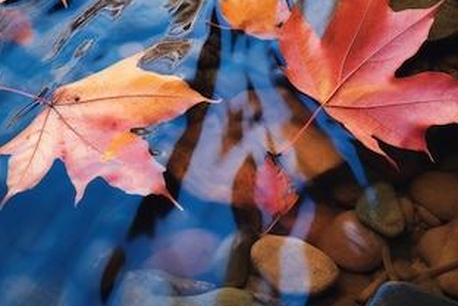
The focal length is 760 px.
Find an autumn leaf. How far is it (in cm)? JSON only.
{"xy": [97, 130], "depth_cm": 49.4}
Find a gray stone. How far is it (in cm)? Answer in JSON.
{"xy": [380, 209], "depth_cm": 49.4}
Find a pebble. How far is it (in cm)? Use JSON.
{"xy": [292, 265], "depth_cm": 46.6}
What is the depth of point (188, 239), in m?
0.481
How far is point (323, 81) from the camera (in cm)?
52.8
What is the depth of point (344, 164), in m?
0.517
